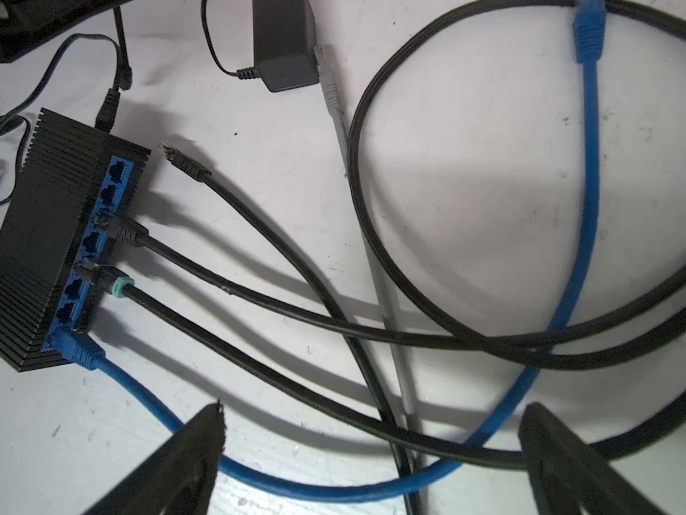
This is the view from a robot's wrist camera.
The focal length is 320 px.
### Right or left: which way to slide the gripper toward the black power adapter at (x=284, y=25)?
Pretty sure it's left.

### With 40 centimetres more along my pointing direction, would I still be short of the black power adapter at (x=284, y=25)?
no

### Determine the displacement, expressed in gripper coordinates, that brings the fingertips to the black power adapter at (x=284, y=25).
The gripper should go 5.1 centimetres to the left, 11.0 centimetres up and 16.3 centimetres forward.

